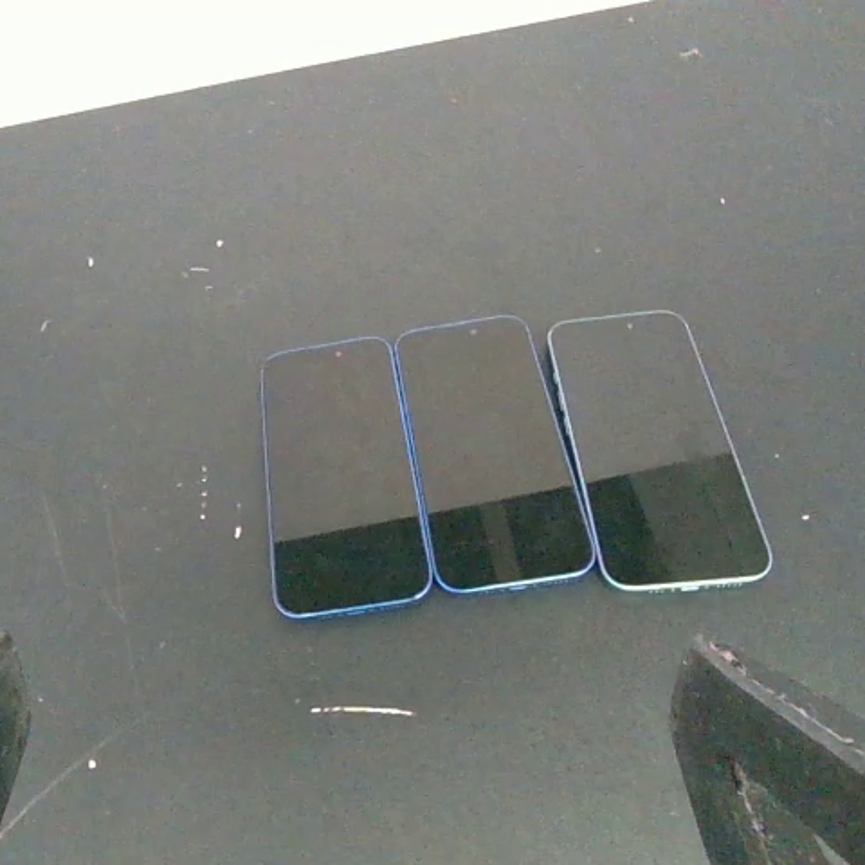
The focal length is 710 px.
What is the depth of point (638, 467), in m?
0.332
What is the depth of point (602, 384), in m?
0.359
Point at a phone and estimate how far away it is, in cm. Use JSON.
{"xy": [669, 503], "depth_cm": 32.0}
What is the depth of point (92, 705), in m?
0.304
